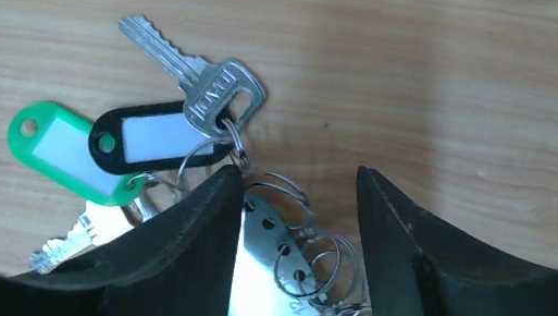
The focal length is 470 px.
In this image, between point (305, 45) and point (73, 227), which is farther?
point (73, 227)

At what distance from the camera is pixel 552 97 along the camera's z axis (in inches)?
5.36

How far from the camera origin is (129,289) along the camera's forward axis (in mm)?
60

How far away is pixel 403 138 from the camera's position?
0.146m

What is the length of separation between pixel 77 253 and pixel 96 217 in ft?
0.053

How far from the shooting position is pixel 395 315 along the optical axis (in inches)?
4.08

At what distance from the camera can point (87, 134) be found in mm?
158

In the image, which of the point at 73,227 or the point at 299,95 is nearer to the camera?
the point at 299,95

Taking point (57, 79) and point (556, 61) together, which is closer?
point (556, 61)

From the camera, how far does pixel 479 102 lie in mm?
140

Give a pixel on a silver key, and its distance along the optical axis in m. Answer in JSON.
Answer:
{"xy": [196, 75], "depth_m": 0.150}

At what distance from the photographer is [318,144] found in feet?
0.494

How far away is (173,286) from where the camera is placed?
7.9 cm

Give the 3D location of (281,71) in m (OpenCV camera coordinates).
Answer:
(0.001, -0.028, 0.147)

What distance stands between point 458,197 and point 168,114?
0.097 metres

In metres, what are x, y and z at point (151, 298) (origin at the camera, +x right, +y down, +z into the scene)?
(-0.018, 0.020, 0.069)

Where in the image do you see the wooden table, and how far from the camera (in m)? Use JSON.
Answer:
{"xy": [524, 25], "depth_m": 0.133}

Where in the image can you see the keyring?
[267, 299]

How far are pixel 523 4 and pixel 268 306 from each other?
12.6 centimetres
